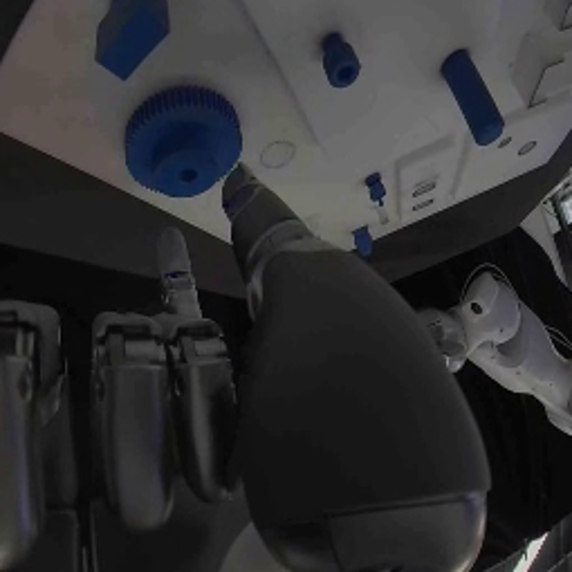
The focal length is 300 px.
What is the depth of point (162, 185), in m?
0.149
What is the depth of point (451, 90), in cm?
11.5
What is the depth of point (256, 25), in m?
0.090
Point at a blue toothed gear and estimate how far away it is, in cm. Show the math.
Location: (182, 140)
Endpoints: (183, 88), (183, 196)
Apparent size = 196 − 88 = 108 px
Physical size ≈ 4.9 cm
Depth = focal length × physical size ÷ apparent size = 300 × 4.9 ÷ 108 = 13.6 cm
